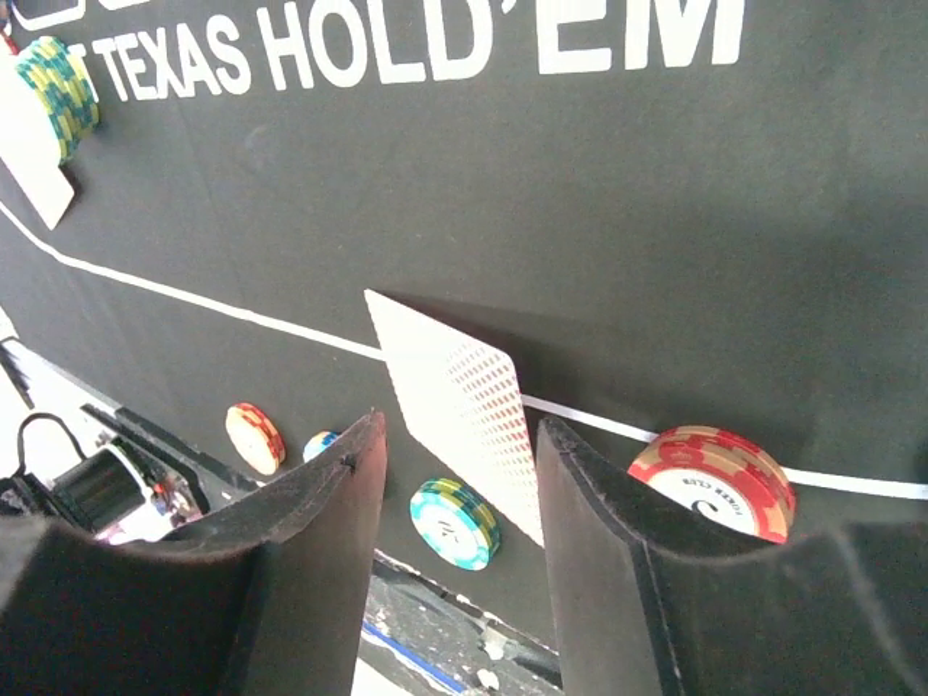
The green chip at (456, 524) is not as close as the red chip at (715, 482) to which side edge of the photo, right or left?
Right
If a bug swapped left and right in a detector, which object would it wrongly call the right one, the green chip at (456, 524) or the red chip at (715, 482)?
The green chip
